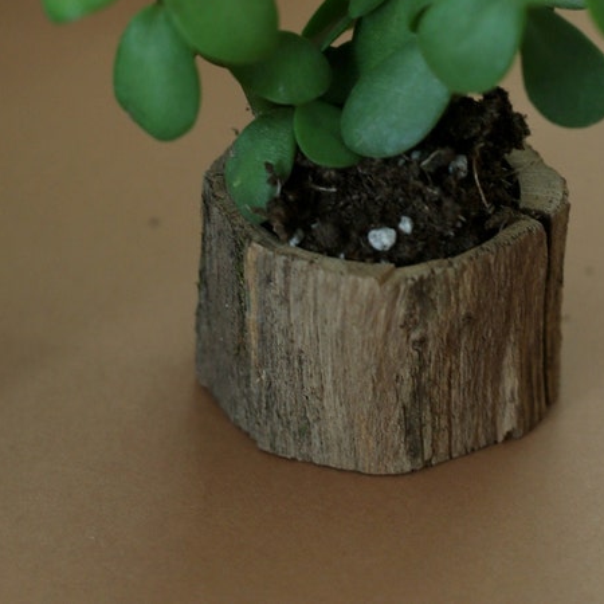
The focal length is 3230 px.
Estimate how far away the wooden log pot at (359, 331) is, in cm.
46.6
